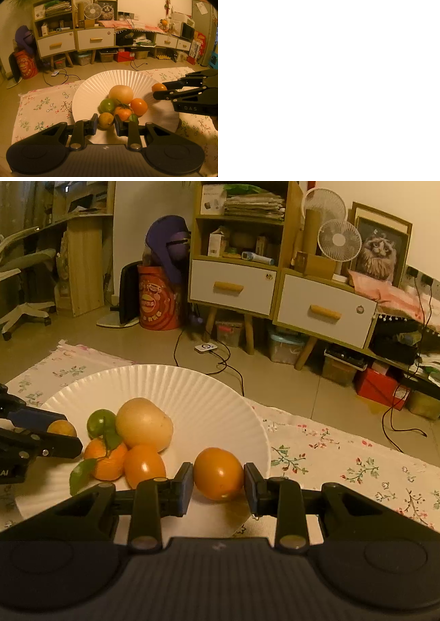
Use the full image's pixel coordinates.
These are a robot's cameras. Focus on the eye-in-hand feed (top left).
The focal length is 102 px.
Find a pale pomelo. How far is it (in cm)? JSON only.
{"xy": [121, 94], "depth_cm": 19.0}
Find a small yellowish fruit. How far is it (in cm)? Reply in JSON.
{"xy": [106, 120], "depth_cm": 14.5}
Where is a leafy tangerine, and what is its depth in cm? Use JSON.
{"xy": [123, 113], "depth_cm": 16.9}
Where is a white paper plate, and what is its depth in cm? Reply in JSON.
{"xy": [95, 87], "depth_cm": 23.1}
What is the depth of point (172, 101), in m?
0.13
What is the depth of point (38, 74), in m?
0.97
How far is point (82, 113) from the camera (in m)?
0.17
